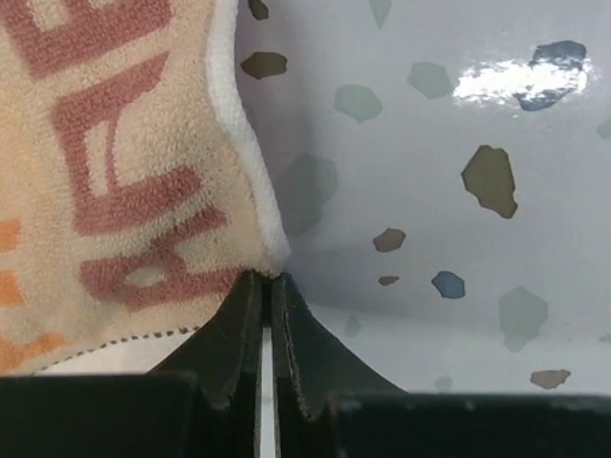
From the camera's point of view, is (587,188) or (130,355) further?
(130,355)

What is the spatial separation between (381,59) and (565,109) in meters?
0.041

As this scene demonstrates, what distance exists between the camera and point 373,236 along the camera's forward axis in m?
0.140

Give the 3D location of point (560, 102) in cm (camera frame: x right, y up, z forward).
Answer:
(5.4, 2.7, 11.7)

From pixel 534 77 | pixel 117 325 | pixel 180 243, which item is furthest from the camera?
pixel 117 325

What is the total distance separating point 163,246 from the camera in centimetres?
14.0

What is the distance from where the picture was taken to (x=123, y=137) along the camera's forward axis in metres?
0.126

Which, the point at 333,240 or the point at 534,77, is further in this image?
the point at 333,240

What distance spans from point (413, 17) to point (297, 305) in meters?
0.065

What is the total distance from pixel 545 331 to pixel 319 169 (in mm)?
75

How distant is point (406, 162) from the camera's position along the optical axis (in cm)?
12.9

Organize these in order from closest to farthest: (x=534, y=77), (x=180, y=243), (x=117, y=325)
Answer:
1. (x=534, y=77)
2. (x=180, y=243)
3. (x=117, y=325)

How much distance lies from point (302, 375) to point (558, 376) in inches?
4.16

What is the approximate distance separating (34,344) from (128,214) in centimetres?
6.4

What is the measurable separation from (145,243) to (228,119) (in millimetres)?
42

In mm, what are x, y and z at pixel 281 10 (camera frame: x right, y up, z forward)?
(-5, 47, 115)

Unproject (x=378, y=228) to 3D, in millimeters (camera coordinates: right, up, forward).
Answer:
(18, 0, 139)

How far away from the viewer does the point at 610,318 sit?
5.62 inches

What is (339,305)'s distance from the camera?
0.153m

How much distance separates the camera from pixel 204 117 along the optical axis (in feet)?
0.392

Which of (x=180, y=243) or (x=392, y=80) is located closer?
(x=392, y=80)

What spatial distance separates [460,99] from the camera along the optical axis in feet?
0.392

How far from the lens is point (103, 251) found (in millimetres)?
141
